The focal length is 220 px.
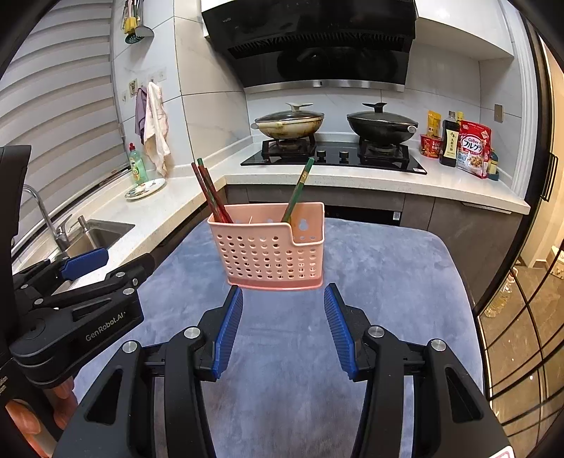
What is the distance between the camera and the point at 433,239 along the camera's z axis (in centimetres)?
47.5

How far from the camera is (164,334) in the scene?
0.324 meters

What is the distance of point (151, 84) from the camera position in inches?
24.72

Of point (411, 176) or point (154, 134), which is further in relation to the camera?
point (154, 134)

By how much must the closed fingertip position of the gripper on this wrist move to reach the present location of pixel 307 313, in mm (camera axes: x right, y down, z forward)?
(39, 94, 225)

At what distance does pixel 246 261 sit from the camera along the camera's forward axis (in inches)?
14.67

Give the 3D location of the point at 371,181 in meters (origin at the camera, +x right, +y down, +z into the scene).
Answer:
(0.293, -0.182, 0.671)

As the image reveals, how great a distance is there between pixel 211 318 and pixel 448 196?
2.660 feet

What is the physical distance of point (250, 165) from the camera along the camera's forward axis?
2.890 ft

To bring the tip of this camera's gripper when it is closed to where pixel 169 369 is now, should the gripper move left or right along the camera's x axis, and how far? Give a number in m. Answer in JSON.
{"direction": "left", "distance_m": 0.042}

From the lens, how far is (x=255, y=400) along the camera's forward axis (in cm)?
23.6

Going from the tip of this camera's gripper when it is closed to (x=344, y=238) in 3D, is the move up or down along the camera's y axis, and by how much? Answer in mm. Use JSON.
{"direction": "up", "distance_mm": 32}

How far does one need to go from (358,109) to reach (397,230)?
2.815ft

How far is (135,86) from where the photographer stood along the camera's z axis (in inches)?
25.85

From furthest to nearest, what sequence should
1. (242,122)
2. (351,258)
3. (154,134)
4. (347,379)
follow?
(242,122)
(154,134)
(351,258)
(347,379)

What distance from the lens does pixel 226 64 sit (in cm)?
86.9

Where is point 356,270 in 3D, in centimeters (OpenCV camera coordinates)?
(14.9, 6.8, 42.5)

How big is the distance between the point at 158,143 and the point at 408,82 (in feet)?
4.244

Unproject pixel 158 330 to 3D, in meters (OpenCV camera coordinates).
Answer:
(-0.232, 0.175, 0.329)

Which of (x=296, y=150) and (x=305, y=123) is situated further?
(x=296, y=150)

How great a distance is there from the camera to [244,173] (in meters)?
0.798

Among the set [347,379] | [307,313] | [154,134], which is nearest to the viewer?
[347,379]

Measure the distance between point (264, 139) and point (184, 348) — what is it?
1.366 metres

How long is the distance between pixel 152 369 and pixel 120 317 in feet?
0.128

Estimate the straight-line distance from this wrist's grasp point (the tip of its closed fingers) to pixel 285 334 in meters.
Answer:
0.229

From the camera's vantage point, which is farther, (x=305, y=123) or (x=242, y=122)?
(x=242, y=122)

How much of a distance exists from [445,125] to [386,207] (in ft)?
1.784
